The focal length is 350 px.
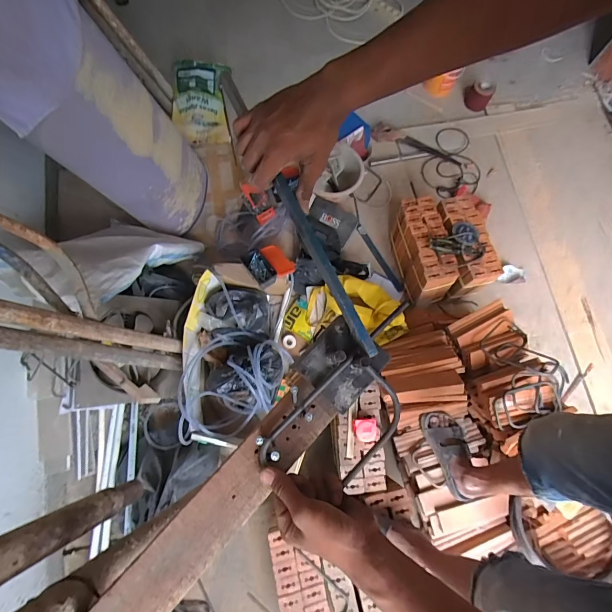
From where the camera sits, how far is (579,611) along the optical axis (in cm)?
46.7

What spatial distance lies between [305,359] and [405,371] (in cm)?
76.6

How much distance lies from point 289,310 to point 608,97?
1943 millimetres

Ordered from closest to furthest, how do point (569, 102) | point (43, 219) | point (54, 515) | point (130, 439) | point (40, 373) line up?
point (54, 515) < point (40, 373) < point (130, 439) < point (43, 219) < point (569, 102)

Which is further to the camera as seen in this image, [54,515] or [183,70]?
[183,70]

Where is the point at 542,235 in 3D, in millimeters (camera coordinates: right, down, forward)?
(1028, -308, 1535)

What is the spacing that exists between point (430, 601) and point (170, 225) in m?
1.366

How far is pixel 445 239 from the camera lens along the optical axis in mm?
1268

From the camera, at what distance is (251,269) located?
1.284 m

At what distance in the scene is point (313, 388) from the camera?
0.409 metres

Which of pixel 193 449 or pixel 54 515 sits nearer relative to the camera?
pixel 54 515

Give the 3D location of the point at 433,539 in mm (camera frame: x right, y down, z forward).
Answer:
(374, 685, 1037)

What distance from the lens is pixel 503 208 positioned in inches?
60.90

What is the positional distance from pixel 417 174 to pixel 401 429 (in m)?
1.122

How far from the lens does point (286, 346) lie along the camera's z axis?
4.465 feet

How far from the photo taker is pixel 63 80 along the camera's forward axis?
2.918 feet

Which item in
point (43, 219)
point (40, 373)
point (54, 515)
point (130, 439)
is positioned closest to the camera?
point (54, 515)

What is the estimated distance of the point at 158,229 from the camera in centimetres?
140.1

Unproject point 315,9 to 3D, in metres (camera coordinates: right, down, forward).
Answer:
(0.049, -1.578, 1.879)

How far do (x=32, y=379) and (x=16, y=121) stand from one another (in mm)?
714

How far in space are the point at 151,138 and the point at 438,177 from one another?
119.2cm

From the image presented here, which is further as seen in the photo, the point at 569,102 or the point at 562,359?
the point at 569,102

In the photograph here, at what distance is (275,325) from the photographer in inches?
54.11
